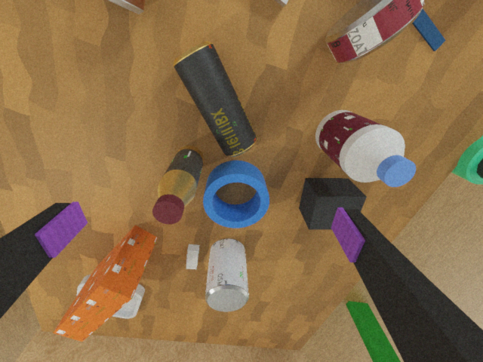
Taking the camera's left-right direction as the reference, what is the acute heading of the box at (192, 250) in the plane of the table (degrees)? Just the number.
80
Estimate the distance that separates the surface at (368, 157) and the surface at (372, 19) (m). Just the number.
0.13
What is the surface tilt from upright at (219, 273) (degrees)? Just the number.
0
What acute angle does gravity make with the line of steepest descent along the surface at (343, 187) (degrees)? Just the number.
0
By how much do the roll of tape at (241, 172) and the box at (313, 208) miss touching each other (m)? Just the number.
0.07
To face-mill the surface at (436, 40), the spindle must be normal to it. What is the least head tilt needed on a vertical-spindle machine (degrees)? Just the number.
0
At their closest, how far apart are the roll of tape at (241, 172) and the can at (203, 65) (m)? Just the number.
0.02
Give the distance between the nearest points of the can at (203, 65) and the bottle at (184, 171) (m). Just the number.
0.04
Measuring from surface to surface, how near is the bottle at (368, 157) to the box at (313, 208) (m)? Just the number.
0.05
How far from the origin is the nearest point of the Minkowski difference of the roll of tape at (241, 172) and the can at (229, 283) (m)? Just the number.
0.07
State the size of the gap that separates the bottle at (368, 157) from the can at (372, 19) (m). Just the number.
0.07
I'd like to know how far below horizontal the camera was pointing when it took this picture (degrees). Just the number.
60
